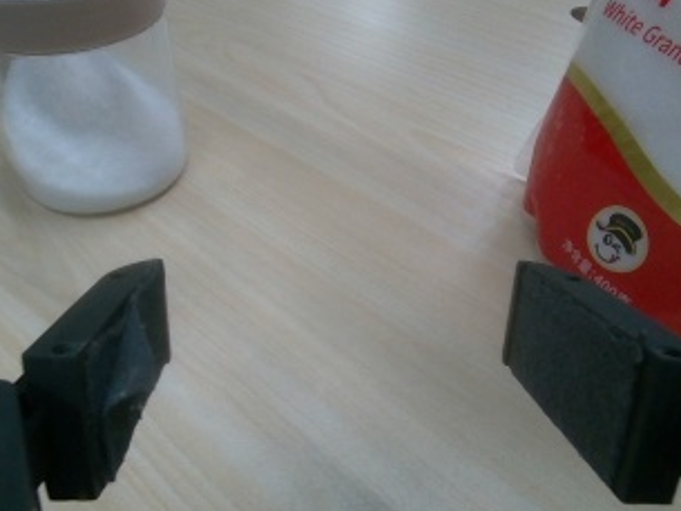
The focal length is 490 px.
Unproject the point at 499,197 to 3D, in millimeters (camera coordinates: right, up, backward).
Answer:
(76, 28, -243)

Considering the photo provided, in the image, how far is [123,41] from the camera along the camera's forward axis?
167mm

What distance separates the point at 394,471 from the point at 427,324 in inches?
2.28

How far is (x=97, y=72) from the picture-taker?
0.559ft

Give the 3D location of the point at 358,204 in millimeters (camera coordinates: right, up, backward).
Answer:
(8, 24, -230)

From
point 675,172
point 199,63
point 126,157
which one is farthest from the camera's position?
point 199,63

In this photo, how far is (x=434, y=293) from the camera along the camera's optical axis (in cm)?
19.8

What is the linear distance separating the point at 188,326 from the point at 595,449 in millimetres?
138

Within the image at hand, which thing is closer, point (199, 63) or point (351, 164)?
point (351, 164)

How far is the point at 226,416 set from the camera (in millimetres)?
154

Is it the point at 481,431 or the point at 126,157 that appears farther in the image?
the point at 126,157

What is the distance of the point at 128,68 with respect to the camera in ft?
0.581

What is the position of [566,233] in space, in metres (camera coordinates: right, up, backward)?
(0.083, 0.008, -0.190)

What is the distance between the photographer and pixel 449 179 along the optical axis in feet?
0.816

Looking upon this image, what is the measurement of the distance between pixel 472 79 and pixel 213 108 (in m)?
0.168

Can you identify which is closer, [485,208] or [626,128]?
[626,128]

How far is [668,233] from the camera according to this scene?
0.153 meters

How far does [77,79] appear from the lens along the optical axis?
0.554 ft

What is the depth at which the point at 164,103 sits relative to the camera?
202mm

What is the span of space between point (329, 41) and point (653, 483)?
336 millimetres

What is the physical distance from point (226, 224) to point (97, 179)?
58 mm

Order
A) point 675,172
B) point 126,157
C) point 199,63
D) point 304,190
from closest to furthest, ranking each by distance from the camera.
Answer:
point 675,172, point 126,157, point 304,190, point 199,63

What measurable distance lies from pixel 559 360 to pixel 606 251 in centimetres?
11.1
